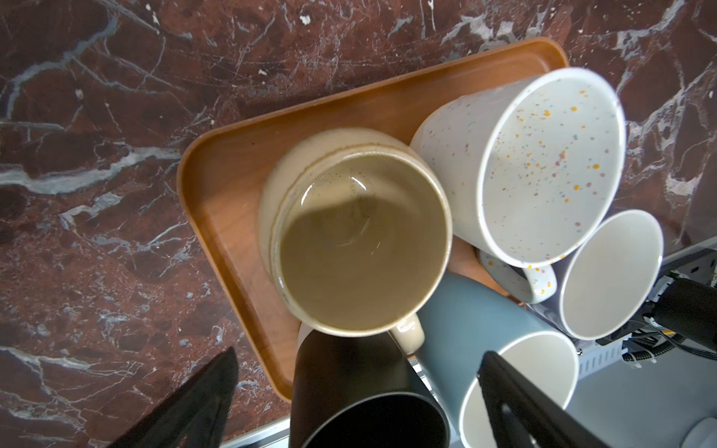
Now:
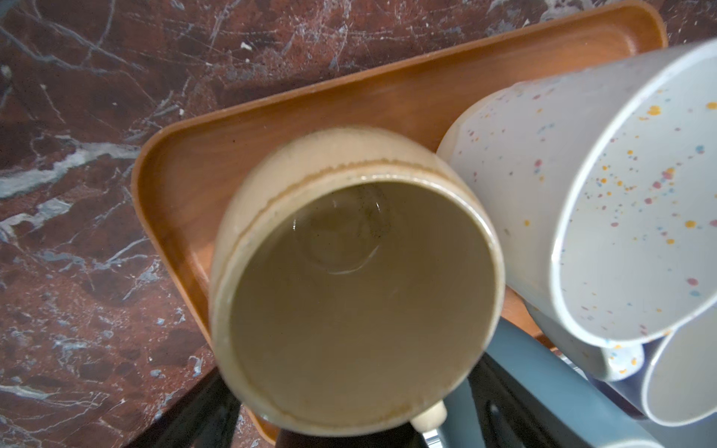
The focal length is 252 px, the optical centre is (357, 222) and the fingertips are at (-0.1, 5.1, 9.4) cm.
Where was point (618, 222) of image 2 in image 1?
[538, 192]
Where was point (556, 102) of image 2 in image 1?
[477, 108]
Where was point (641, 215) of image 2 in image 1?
[550, 186]
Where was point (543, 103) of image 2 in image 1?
[471, 108]
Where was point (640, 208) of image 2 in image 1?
[549, 181]
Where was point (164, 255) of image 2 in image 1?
[199, 234]
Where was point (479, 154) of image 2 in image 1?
[435, 145]
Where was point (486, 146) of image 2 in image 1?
[439, 139]
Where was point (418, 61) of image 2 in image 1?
[391, 81]
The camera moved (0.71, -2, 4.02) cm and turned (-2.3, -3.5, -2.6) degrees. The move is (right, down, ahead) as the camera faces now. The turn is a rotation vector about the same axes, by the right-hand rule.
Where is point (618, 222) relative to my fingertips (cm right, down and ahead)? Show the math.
Match in image 1: (538, 192)
Lens distortion: small
Without the rotation = (538, 192) rotated by (2.3, 3.5, 2.6) degrees = (565, 189)
Disparity in x = 565 − 618 = -53 px
Pixels from centre = 565 − 357 = 208 px
Depth = (focal length × move right − pixels from centre × move ahead) ÷ disparity = (252 × 0.71 − 208 × 4.02) ÷ (-53) = (178.92 − 836.16) ÷ (-53) = -657.24 ÷ (-53) = 12.4 cm
Right of the camera = (x − centre x) × depth ÷ focal length = (618 − 357) × 12.4 ÷ 252 = 12.8 cm
Down from the camera = (y − centre y) × depth ÷ focal length = (222 − 222) × 12.4 ÷ 252 = 0.0 cm
From the fingertips = (right, down, depth) − fingertips = (12.8, 0.0, 12.4) − (-0.1, 5.1, 9.4) = (12.9, -5.1, 3.0) cm
Between the fingers? no
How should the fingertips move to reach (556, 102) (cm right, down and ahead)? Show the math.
Match in image 1: (477, 108)
Lens distortion: small
Without the rotation = (477, 108) rotated by (2.3, 3.5, 2.6) degrees = (505, 98)
Disparity in x = 505 − 556 = -51 px
Pixels from centre = 505 − 357 = 148 px
Depth = (focal length × move right − pixels from centre × move ahead) ÷ disparity = (252 × 0.71 − 148 × 4.02) ÷ (-51) = (178.92 − 594.96) ÷ (-51) = -416.04 ÷ (-51) = 8.2 cm
Right of the camera ≈ 6.5 cm
Down from the camera ≈ -3.6 cm
From the fingertips = (right, down, depth) − fingertips = (6.5, -3.6, 8.2) − (-0.1, 5.1, 9.4) = (6.6, -8.7, -1.2) cm
Between the fingers? no
